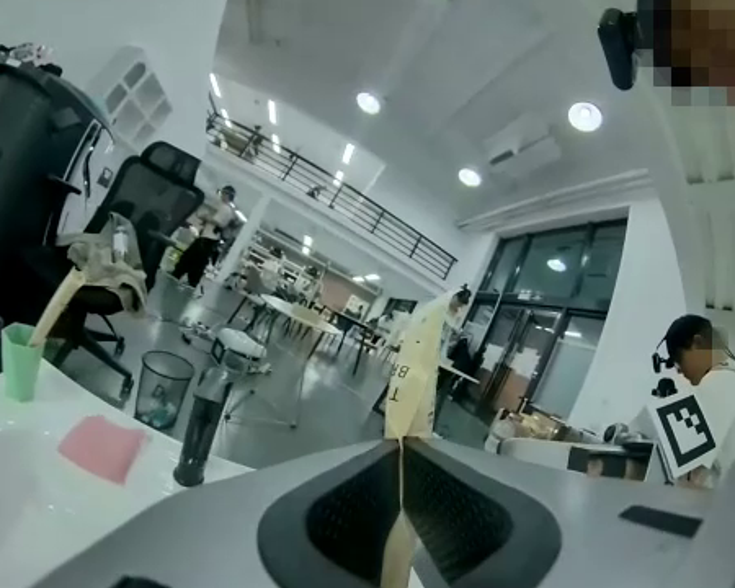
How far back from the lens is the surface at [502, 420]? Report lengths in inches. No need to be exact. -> I'd estimate 101 inches.
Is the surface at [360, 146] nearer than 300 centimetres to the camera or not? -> no
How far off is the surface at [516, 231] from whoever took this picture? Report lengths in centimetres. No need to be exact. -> Around 563 centimetres.
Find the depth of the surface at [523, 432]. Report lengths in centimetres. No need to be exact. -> I'd say 230 centimetres.
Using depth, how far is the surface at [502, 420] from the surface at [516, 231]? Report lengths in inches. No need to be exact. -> Just about 196 inches.
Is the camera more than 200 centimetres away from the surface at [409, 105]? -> yes
